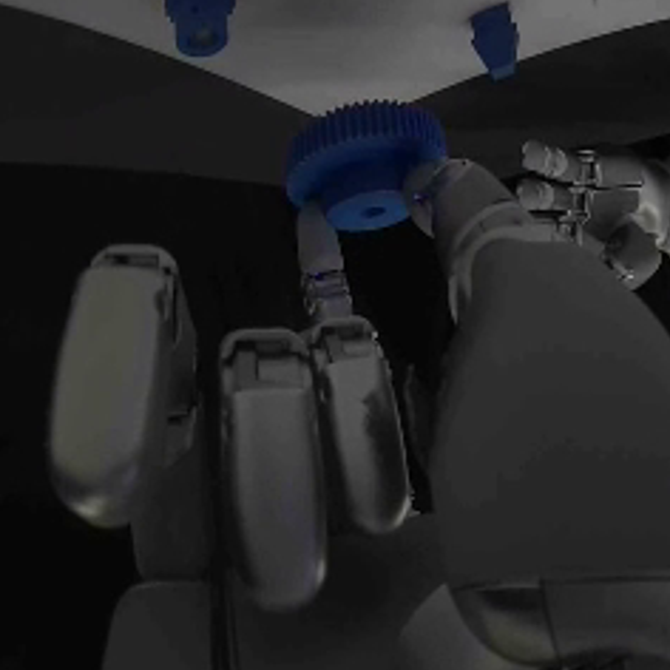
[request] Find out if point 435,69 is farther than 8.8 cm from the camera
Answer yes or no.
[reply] Yes
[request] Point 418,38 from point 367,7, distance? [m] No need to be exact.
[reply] 0.04 m
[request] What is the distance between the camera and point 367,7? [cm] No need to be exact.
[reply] 13 cm
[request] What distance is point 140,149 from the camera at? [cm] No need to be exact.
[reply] 21 cm
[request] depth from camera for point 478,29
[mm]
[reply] 140 mm
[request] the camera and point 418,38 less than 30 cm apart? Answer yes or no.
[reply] Yes
